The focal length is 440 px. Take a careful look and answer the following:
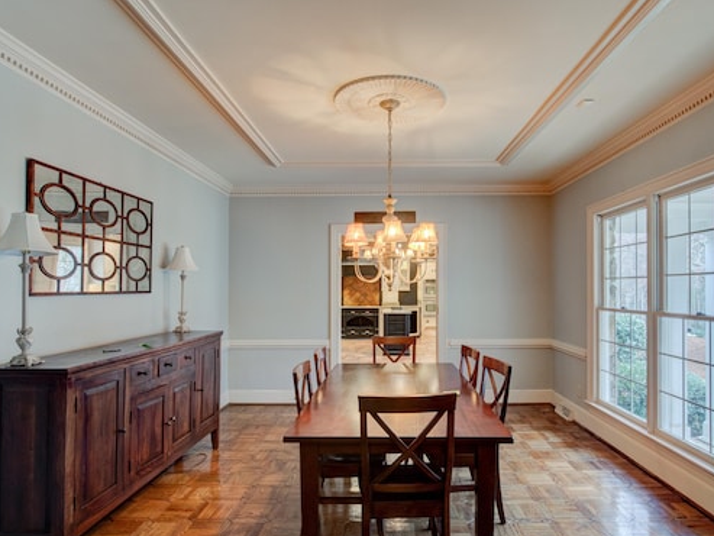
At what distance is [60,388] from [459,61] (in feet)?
8.79

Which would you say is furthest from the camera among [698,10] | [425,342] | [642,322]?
[425,342]

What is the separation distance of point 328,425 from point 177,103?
239cm

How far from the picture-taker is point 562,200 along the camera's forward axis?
4.85 metres

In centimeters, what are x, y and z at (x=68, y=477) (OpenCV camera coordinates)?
(-139, 101, 216)

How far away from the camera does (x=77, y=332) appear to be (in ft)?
9.35

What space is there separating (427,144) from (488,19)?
1.79 metres

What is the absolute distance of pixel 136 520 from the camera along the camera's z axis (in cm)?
271

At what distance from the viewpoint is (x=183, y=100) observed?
3067 millimetres

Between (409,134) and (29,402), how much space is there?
3.05 meters

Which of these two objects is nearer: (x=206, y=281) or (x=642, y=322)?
(x=642, y=322)

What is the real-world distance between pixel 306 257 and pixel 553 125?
309 centimetres

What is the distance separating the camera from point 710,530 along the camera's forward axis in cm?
237

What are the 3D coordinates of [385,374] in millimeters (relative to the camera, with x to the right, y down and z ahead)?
(228, 821, 3343)

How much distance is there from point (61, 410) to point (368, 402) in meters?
1.48

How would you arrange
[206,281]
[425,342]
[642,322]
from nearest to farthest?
[642,322]
[206,281]
[425,342]

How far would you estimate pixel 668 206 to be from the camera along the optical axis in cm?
311

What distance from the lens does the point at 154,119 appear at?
3429 mm

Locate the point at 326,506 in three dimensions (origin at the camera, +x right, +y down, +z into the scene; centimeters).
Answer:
(-20, 157, 286)

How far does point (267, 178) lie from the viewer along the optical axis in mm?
5090

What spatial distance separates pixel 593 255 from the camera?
4120 millimetres

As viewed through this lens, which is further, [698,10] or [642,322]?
[642,322]
